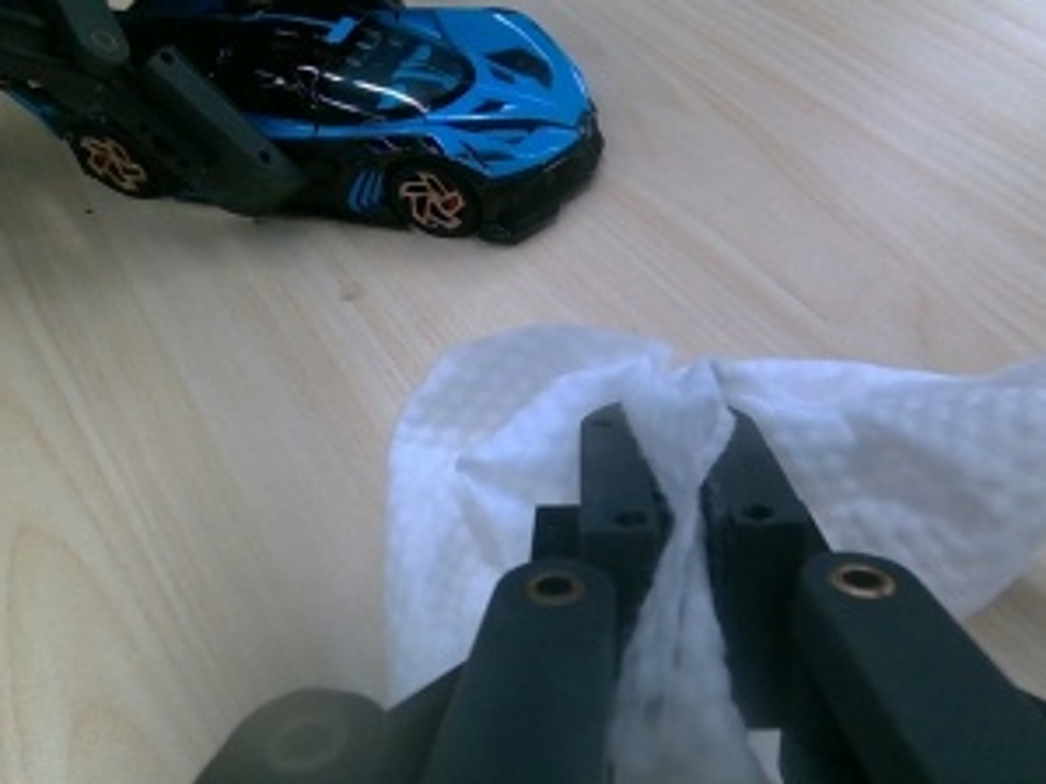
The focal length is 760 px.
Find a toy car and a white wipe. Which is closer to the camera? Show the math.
Toy car: at (421, 110), depth ≈ 18.5 cm
White wipe: at (932, 495), depth ≈ 9.8 cm
Depths: 9.8 < 18.5
Closer: white wipe
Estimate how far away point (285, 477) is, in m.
0.15
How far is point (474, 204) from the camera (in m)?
0.18
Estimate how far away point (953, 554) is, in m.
0.10
